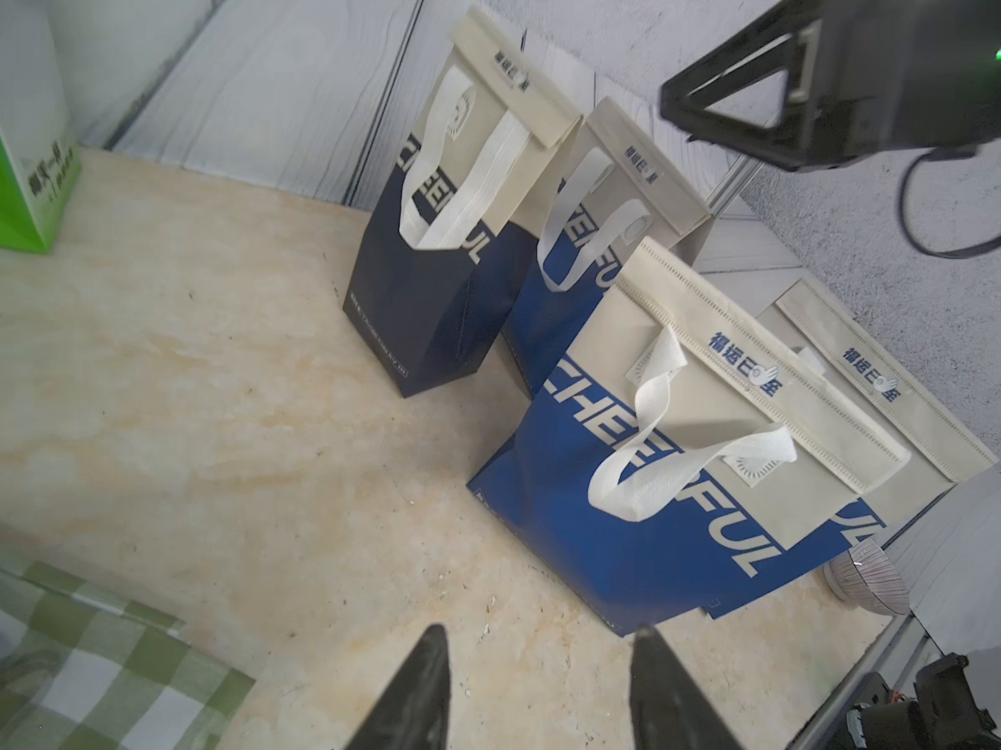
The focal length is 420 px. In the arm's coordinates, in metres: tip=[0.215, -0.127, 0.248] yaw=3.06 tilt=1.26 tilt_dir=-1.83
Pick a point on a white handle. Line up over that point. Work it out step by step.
White handle: at (633, 501)
Spot straight below the gripper: (339, 746)
Gap right in the image ≈ 0.119 m
Gap up in the image ≈ 0.106 m
Image right, in the arm's axes = (cos(yaw), sin(yaw)) = (cos(3.06), sin(3.06)) = (-0.997, 0.082)
Image up, in the arm's axes = (-sin(yaw), cos(yaw)) = (-0.082, -0.997)
Move = gap right · image right + gap up · image up = 0.119 · (-0.997, 0.082) + 0.106 · (-0.082, -0.997) = (-0.127, -0.096) m
Goal = tip + move = (0.215, -0.127) + (-0.127, -0.096) = (0.088, -0.223) m
Length of the move = √((-0.127)² + (-0.096)²) = 0.159 m
Lined up to begin with (within 0.02 m)? 0.159 ≥ 0.02, so no
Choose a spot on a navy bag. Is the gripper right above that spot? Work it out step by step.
Navy bag: at (445, 256)
Spot straight below the gripper: (339, 746)
Gap right in the image ≈ -0.026 m (measured in the arm's xy plane; from this camera angle, the point appears right of the landing spot)
Gap up in the image ≈ 0.261 m
Image right, in the arm's axes = (cos(yaw), sin(yaw)) = (cos(3.06), sin(3.06)) = (-0.997, 0.082)
Image up, in the arm's axes = (-sin(yaw), cos(yaw)) = (-0.082, -0.997)
Move = gap right · image right + gap up · image up = -0.026 · (-0.997, 0.082) + 0.261 · (-0.082, -0.997) = (0.005, -0.262) m
Goal = tip + move = (0.215, -0.127) + (0.005, -0.262) = (0.220, -0.389) m
Length of the move = √(0.005² + (-0.262)²) = 0.262 m
Lined up (within 0.02 m)? 0.262 ≥ 0.02, so no
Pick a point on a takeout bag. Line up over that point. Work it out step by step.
Takeout bag: at (620, 196)
Spot straight below the gripper: (339, 746)
Gap right in the image ≈ 0.111 m
Gap up in the image ≈ 0.381 m
Image right, in the arm's axes = (cos(yaw), sin(yaw)) = (cos(3.06), sin(3.06)) = (-0.997, 0.082)
Image up, in the arm's axes = (-sin(yaw), cos(yaw)) = (-0.082, -0.997)
Move = gap right · image right + gap up · image up = 0.111 · (-0.997, 0.082) + 0.381 · (-0.082, -0.997) = (-0.142, -0.371) m
Goal = tip + move = (0.215, -0.127) + (-0.142, -0.371) = (0.073, -0.498) m
Length of the move = √((-0.142)² + (-0.371)²) = 0.397 m
Lined up to begin with (within 0.02 m)? 0.397 ≥ 0.02, so no
